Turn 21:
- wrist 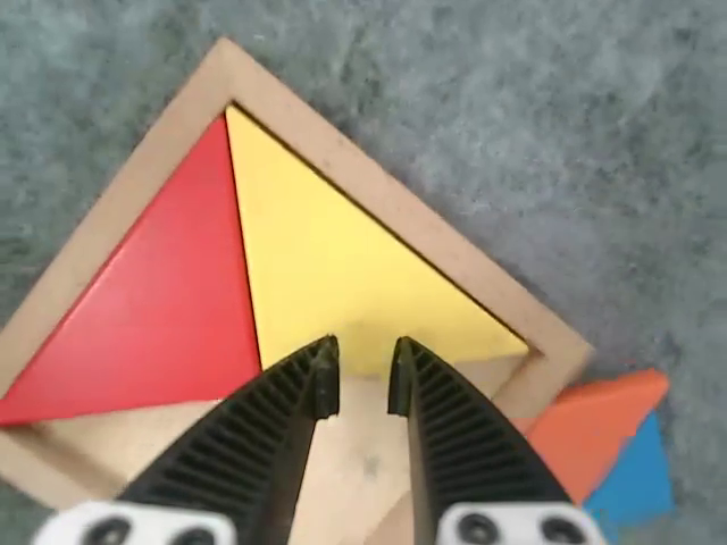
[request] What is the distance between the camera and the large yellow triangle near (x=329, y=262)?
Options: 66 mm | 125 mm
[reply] 125 mm
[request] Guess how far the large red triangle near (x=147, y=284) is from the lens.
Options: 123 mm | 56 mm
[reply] 123 mm
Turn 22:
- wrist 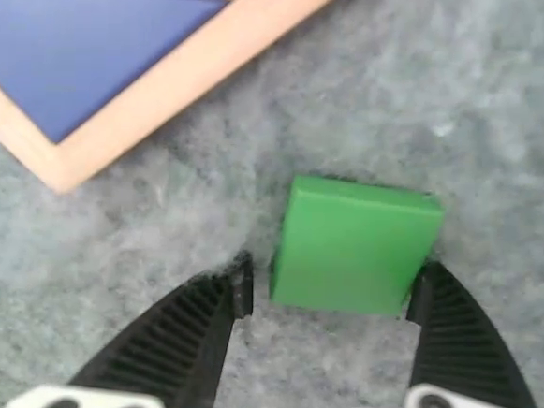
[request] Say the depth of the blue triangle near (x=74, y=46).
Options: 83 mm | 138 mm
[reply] 83 mm
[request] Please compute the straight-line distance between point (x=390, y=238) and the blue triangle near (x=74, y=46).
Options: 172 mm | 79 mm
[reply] 79 mm
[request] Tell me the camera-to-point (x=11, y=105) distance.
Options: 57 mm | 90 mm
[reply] 90 mm
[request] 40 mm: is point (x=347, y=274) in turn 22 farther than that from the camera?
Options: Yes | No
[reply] Yes
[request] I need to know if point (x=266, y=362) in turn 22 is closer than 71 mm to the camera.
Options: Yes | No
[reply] No
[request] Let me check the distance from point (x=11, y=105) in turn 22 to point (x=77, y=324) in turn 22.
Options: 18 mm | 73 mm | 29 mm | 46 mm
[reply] 73 mm
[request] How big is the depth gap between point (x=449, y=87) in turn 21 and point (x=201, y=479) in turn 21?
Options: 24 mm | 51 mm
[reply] 51 mm
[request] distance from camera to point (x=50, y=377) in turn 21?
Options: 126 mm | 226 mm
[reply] 126 mm
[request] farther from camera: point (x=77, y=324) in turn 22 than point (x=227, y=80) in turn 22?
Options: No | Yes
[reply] Yes
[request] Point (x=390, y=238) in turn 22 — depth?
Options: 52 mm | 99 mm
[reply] 99 mm
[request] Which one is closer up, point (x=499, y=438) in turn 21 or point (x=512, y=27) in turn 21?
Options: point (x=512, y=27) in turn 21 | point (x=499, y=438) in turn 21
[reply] point (x=499, y=438) in turn 21
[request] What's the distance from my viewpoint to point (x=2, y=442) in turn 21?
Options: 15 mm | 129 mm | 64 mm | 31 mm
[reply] 129 mm
